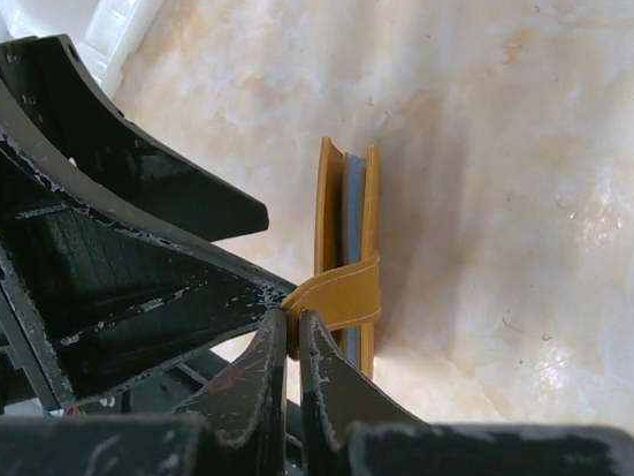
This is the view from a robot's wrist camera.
The distance from the camera to the spot at pixel x=25, y=137 comes out to 12.4 centimeters.
The photo places the spot at pixel x=63, y=325 at a depth of 14.8 centimeters.
From the lens, the spot at pixel x=45, y=405 is about 14.6 centimeters away.
Looking through the camera, the spot at pixel x=290, y=34 is about 28.4 centimeters away.
Measured from the camera, the spot at pixel x=23, y=259 is 13.7 centimeters away.
The depth of the spot at pixel x=540, y=331 is 20.9 centimeters.
Between the spot at pixel x=23, y=259 and the spot at pixel x=25, y=137, the distance is 3.5 centimeters.
Between the spot at pixel x=290, y=34 and the spot at pixel x=377, y=141, the distance is 8.7 centimeters.
